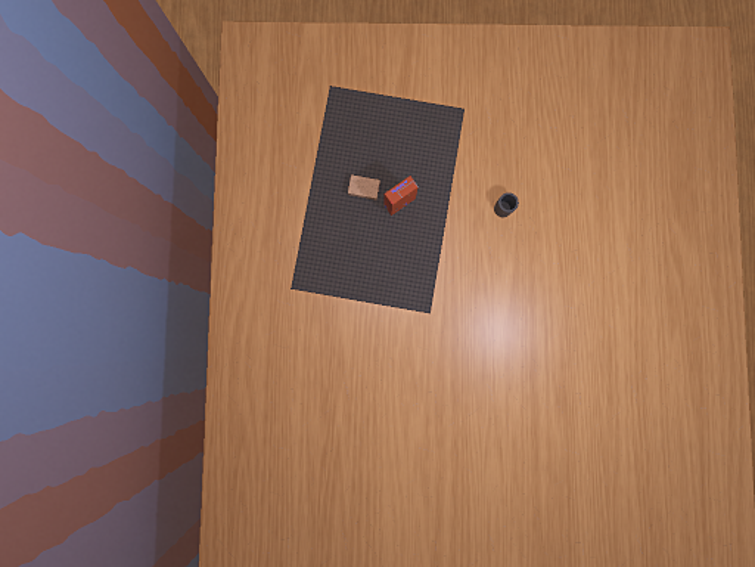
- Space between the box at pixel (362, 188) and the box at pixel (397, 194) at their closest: 0.7 inches
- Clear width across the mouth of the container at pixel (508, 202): 1.2 inches
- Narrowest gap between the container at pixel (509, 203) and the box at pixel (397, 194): 6.5 inches
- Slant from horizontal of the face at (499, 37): 0 deg
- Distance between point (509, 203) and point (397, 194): 9.8 inches
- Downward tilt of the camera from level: 84 deg
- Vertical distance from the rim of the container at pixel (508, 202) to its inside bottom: 2.0 inches
